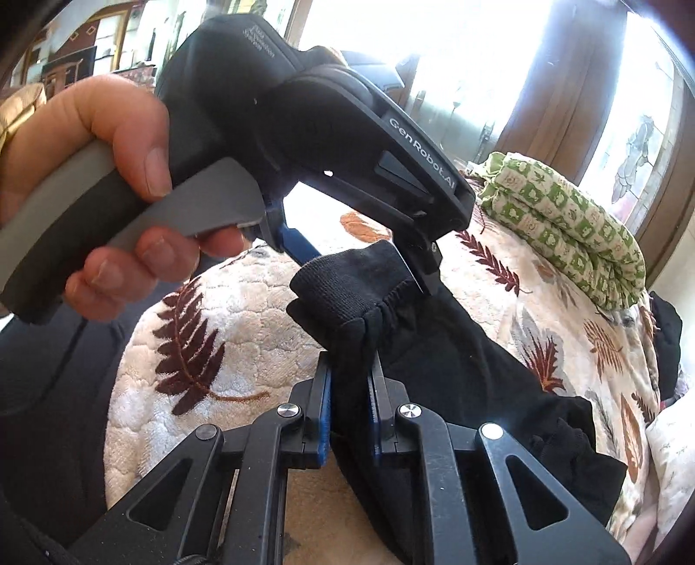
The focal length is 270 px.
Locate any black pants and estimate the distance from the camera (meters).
(456, 361), 0.172 m
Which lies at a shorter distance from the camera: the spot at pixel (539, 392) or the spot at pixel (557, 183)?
spot at pixel (539, 392)
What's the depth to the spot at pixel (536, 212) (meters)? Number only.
0.418
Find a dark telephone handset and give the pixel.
Not in this picture.
